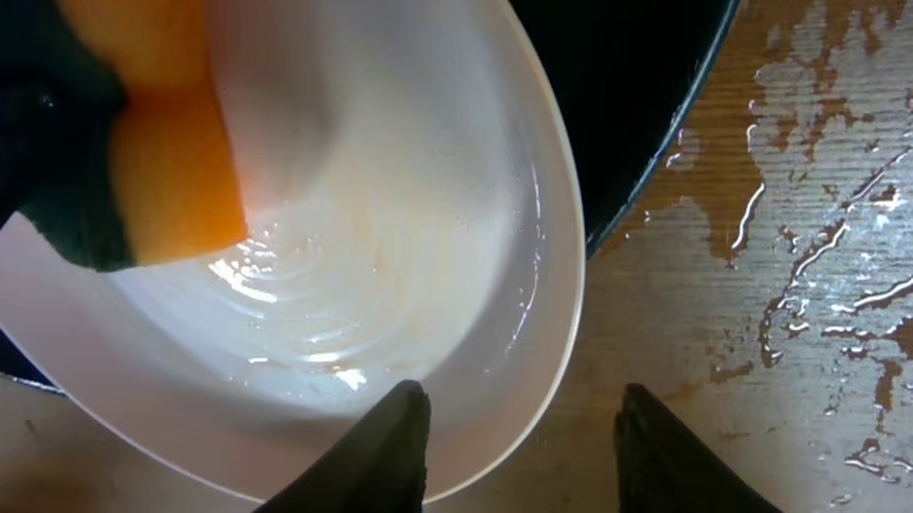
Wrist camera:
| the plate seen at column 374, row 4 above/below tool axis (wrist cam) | 63 millimeters up |
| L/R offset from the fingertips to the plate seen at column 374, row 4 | 32 millimeters to the left |
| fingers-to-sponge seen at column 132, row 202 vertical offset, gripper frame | 22 millimeters up |
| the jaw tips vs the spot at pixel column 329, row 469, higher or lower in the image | higher |
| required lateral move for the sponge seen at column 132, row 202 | left |
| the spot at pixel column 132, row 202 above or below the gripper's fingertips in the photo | above |
